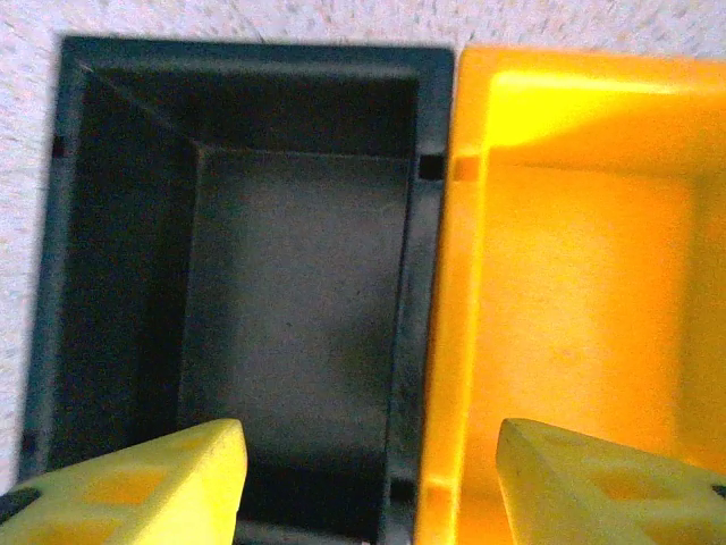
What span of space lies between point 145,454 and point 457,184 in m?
0.10

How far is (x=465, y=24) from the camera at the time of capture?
20.0 cm

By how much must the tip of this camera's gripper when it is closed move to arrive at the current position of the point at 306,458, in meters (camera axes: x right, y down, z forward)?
(-0.028, 0.047, 0.107)

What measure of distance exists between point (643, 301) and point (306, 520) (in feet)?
0.53

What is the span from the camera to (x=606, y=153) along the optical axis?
166mm

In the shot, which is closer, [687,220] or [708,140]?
[708,140]

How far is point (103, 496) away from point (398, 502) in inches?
3.02

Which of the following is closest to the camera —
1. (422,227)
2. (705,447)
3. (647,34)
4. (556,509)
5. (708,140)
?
(556,509)

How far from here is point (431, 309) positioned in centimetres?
12.1

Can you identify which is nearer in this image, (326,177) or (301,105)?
(301,105)

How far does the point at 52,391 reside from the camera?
0.13 m

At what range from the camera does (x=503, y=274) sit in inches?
7.57

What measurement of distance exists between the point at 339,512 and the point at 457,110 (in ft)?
0.49

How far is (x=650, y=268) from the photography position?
18.6 centimetres

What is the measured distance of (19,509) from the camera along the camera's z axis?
5.9cm

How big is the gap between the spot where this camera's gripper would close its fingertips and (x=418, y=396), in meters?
0.03

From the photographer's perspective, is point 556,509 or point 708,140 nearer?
point 556,509

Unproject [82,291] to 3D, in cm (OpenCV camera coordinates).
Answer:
(-9.0, 0.5, 14.0)

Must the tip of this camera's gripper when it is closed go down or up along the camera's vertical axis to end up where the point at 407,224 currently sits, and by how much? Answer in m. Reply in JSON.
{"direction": "up", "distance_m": 0.049}

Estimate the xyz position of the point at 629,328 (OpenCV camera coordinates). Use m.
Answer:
(0.112, 0.022, 0.186)

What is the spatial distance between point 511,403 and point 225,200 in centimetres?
15.7

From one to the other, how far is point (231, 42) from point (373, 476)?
0.18m

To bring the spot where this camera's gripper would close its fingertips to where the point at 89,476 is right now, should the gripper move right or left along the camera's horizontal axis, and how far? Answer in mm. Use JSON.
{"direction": "left", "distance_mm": 43}

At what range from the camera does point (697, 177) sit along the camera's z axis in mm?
179

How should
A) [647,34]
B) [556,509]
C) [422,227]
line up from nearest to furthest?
[556,509], [422,227], [647,34]

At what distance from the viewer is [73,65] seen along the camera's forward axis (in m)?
0.13

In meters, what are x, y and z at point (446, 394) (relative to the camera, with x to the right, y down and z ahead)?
(0.022, 0.031, 0.118)
